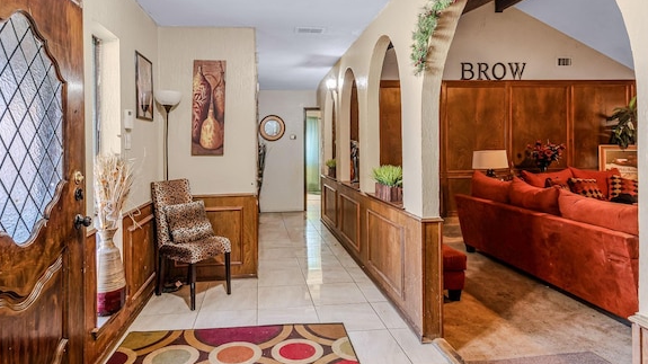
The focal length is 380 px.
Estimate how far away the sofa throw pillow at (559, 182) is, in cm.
484.8
